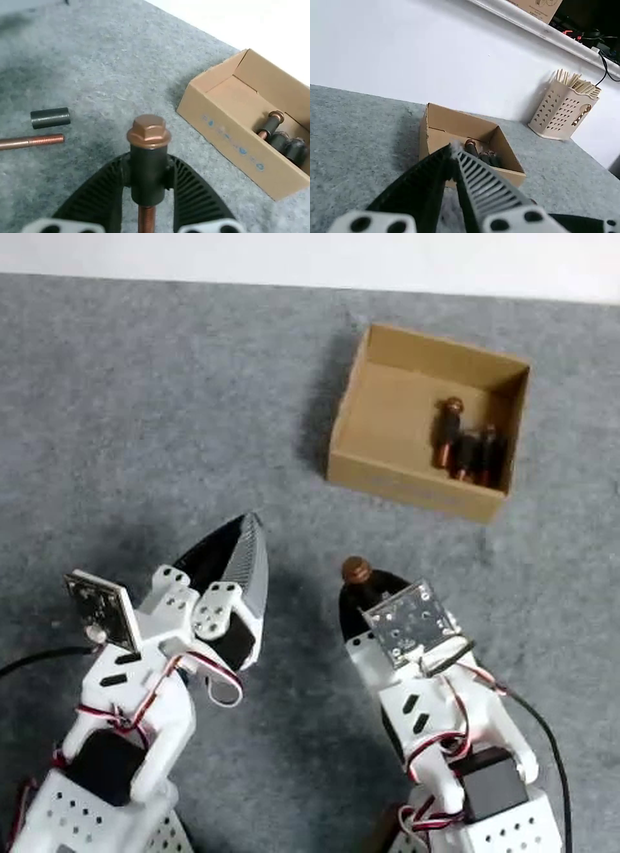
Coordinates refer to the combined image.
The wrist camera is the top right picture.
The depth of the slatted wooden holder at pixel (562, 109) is 60.3 centimeters.
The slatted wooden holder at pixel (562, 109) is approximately 13.8 centimeters in width.
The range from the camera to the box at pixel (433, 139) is 40.4 centimeters.
